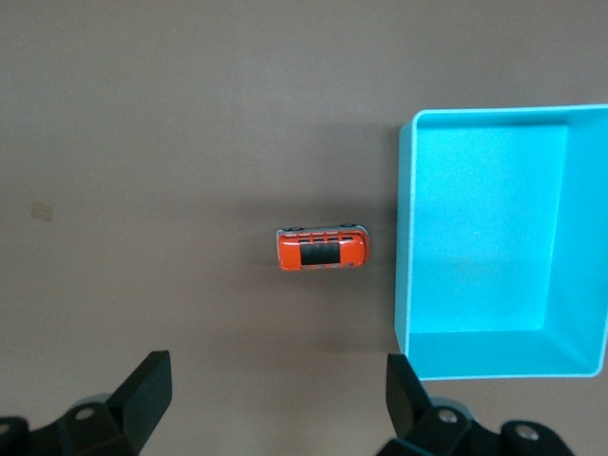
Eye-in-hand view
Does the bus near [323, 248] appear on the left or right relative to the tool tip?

Right

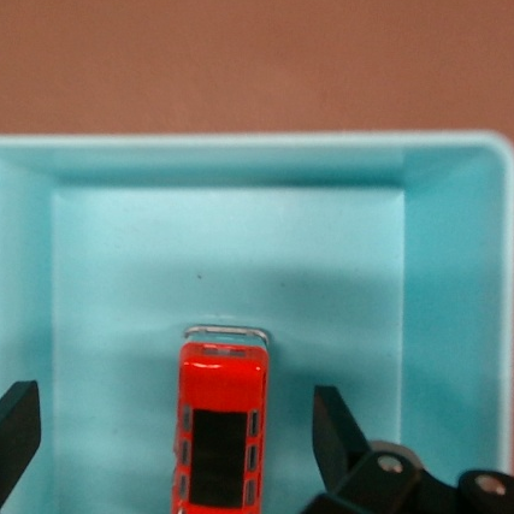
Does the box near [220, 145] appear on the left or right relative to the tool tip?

Right

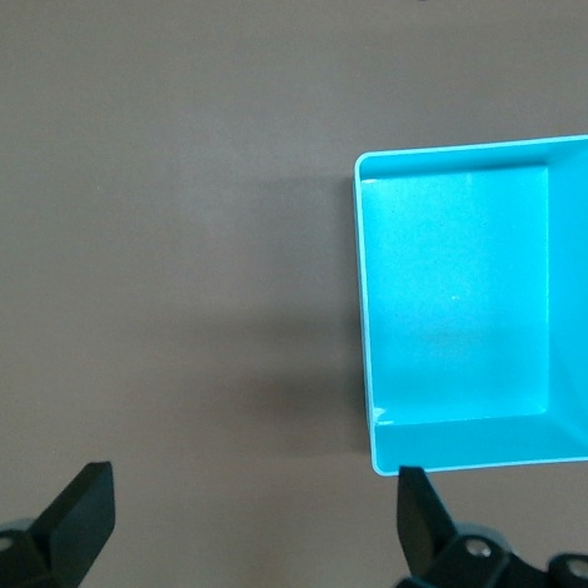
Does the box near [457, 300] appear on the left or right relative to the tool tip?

Right

